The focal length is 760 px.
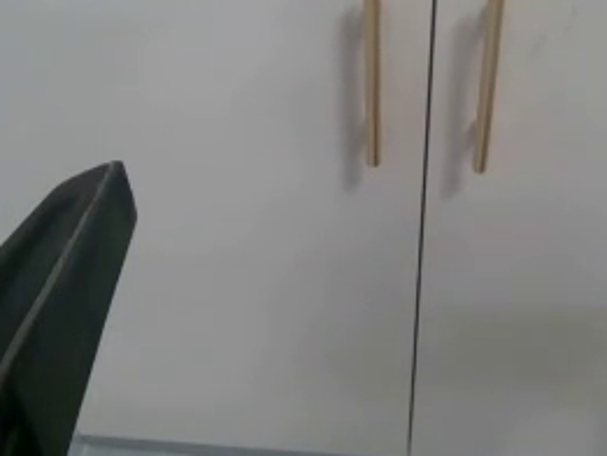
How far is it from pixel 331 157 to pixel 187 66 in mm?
137

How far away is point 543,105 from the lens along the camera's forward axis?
56.5cm

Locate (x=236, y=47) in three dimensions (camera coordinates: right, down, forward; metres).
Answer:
(-0.050, -0.135, 0.573)

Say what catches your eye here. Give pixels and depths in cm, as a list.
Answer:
- cupboard doors (201, 159): 65.5 cm

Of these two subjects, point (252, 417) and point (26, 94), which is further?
point (252, 417)

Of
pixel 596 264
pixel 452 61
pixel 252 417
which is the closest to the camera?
pixel 452 61

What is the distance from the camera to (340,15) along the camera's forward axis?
0.540 metres

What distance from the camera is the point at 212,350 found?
83.9cm

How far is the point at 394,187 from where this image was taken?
2.109 ft

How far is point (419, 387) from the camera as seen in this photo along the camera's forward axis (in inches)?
32.94

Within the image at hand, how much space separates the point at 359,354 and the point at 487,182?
27.2cm

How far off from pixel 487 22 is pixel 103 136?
0.335m

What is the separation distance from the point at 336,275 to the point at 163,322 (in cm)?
20.7

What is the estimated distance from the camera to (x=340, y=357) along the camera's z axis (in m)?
0.816

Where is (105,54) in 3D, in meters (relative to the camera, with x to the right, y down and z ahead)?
(-0.152, -0.134, 0.596)

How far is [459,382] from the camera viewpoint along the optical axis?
32.24 inches

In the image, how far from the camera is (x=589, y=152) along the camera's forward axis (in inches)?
23.10

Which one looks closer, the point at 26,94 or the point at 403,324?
the point at 26,94
